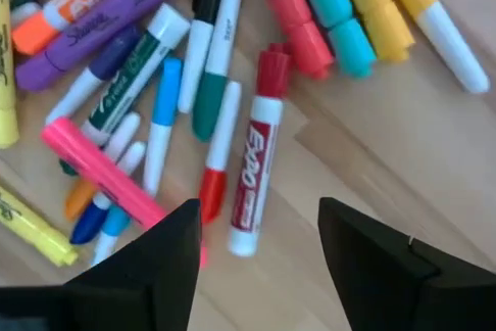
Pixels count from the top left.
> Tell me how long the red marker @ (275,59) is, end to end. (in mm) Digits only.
120
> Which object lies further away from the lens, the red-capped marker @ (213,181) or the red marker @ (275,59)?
red-capped marker
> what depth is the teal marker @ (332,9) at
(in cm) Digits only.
15.9
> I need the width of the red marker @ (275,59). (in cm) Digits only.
1.6
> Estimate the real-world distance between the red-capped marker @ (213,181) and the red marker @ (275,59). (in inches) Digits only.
3.0
